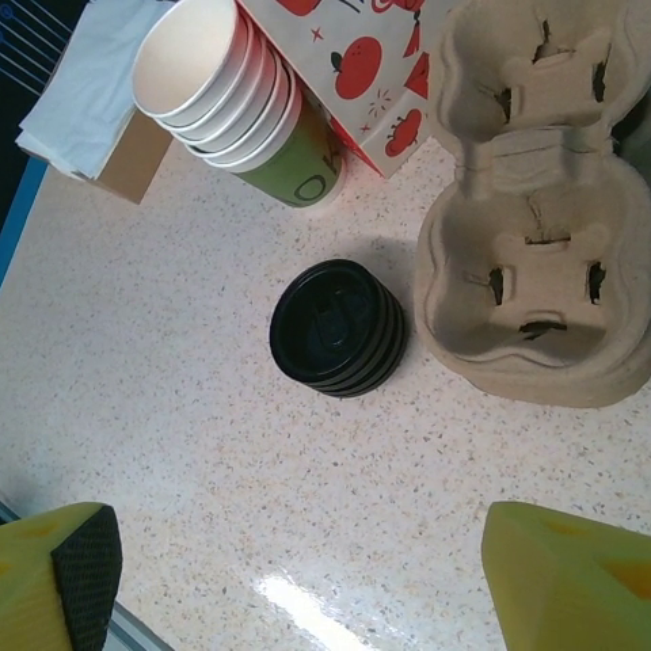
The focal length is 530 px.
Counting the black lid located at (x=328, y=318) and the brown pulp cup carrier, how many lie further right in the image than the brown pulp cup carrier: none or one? None.
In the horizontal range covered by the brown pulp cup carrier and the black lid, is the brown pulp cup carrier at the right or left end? Right.
